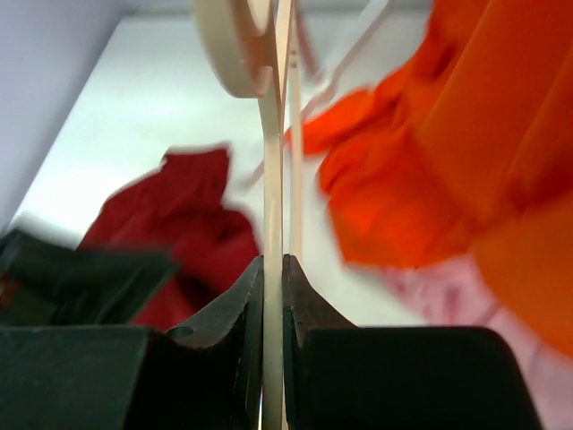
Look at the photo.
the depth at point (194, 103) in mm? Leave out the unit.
613
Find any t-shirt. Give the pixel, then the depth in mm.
(184, 242), 462 millimeters
